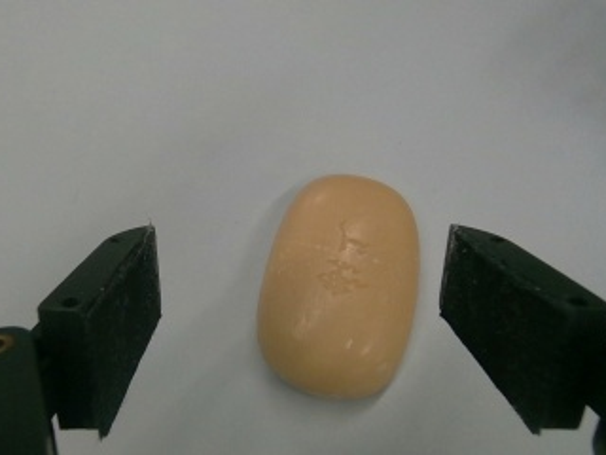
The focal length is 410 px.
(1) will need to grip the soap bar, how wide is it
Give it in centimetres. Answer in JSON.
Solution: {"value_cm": 5}
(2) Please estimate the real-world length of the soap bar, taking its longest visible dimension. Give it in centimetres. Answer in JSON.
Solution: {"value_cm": 9}
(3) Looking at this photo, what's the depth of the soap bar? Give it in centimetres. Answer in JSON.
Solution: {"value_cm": 15}
